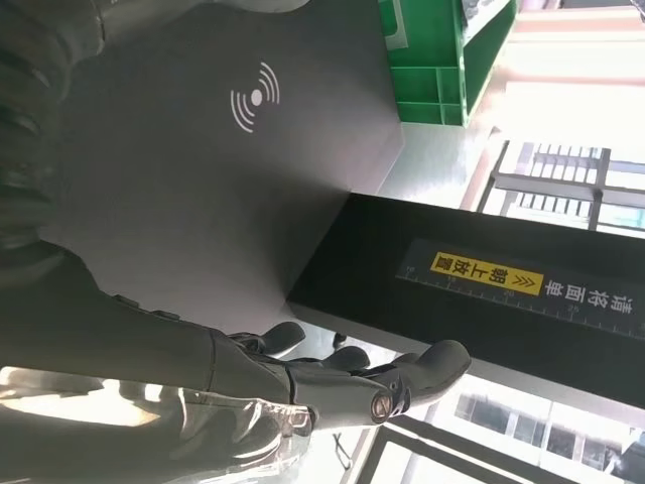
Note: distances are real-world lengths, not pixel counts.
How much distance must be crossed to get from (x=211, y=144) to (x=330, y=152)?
15.4 centimetres

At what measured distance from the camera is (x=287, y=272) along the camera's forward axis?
0.407 metres

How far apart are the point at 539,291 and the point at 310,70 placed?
0.272 meters

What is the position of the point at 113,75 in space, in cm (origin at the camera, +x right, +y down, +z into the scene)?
(-11.1, -8.9, 24.0)

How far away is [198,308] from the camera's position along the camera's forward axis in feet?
1.058

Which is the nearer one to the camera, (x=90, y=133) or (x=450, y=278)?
(x=90, y=133)

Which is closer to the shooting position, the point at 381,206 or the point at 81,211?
the point at 81,211

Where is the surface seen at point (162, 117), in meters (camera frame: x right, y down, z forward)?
(-0.096, -0.075, 0.270)

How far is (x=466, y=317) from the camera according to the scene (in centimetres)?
34.5

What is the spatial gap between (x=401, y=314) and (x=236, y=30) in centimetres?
25.1

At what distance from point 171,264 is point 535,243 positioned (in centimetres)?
29.4

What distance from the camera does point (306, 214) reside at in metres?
0.416

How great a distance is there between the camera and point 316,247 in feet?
1.447

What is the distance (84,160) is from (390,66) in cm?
38.7

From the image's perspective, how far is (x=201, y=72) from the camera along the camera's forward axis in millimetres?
288

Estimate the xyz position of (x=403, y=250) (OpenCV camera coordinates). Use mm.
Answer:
(77, 8, 405)

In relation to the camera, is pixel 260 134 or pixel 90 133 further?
pixel 260 134

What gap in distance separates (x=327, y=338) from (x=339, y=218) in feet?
0.484

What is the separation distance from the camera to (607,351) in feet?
0.962

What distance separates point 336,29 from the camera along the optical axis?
409 millimetres

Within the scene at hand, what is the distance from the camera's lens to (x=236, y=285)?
1.157 ft
